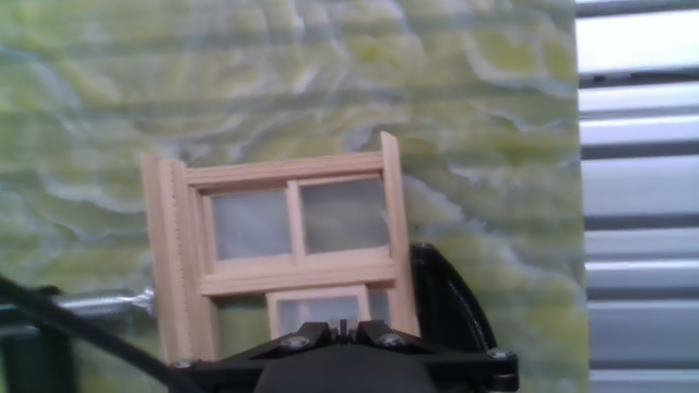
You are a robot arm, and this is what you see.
Query: What's the depth to the point at (398, 128)?
Result: ~28.8 cm
Query: What's the depth to the point at (379, 283)?
Result: ~27.1 cm
Query: What's the depth to the point at (298, 195)?
Result: ~28.2 cm
Query: What's the depth to the point at (104, 254)?
Result: ~30.9 cm
Query: What's the depth to the point at (606, 238)?
Result: ~27.5 cm
Query: What's the depth to the point at (635, 354)?
Result: ~27.3 cm
Query: Camera distance of the point at (615, 239)?
Result: ~27.4 cm
Query: Estimate how far the point at (298, 195) lies from the point at (635, 354) in the physical scene.
Result: ~20.6 cm
